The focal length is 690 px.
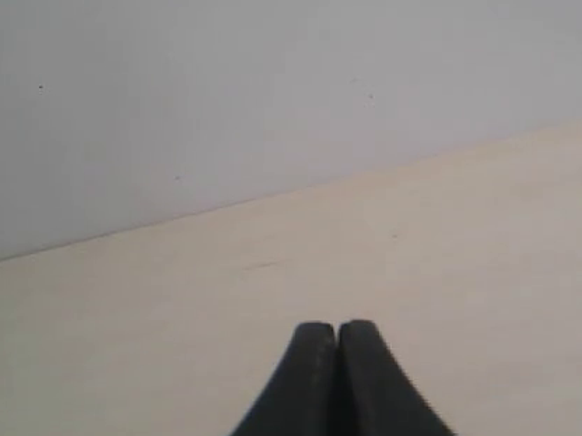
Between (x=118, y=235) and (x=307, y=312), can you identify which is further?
(x=118, y=235)

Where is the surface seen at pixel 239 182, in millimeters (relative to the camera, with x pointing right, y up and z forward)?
(-53, 37, 717)

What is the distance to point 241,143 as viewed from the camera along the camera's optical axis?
696 millimetres

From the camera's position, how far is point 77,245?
0.72 meters

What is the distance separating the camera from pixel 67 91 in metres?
0.66

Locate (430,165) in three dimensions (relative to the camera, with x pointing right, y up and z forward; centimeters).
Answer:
(14.1, 5.3, 68.8)

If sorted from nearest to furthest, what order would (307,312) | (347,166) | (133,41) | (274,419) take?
(274,419) → (307,312) → (133,41) → (347,166)

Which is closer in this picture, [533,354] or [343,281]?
[533,354]

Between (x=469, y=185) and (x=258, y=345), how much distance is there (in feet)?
0.86

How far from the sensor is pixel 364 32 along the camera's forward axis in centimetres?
64.1

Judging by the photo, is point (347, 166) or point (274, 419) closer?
point (274, 419)

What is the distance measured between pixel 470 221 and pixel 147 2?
0.35 meters

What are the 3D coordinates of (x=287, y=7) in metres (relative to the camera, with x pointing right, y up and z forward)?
(-0.003, 0.194, 0.629)

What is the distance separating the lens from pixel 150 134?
0.69m

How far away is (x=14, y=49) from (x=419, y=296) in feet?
1.41

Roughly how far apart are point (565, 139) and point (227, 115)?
336 mm

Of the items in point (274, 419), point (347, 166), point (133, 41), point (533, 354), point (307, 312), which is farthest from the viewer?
point (347, 166)

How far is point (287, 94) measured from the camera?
671 mm

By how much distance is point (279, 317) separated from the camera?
51.7cm

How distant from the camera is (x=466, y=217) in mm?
578

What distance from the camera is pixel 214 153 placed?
700 mm

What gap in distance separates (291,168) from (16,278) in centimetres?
28.5

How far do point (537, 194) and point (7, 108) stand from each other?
49.5 centimetres
